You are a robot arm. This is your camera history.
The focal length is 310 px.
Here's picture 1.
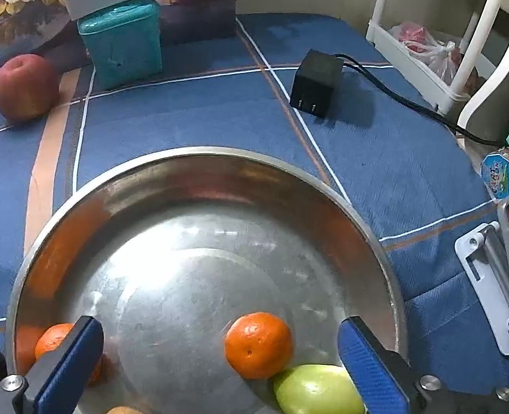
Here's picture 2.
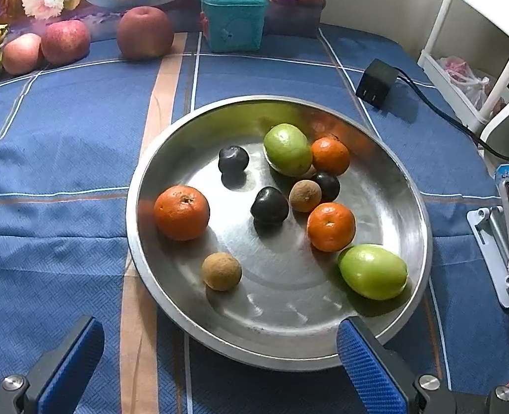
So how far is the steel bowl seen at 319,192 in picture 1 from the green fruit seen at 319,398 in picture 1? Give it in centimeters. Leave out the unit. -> 12.3
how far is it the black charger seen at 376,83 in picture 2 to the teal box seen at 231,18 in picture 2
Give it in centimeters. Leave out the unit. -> 19.7
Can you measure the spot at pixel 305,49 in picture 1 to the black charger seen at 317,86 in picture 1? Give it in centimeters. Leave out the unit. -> 14.3
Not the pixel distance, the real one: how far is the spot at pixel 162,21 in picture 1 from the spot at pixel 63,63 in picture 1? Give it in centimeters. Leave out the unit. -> 13.9
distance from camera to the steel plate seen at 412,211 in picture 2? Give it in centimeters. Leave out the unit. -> 23.6
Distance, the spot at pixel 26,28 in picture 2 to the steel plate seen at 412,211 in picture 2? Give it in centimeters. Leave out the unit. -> 60.5
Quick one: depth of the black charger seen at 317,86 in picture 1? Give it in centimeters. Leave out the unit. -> 25.6
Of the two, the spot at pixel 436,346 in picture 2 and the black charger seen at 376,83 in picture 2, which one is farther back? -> black charger seen at 376,83 in picture 2
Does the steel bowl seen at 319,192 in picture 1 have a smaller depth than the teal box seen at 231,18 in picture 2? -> Yep.
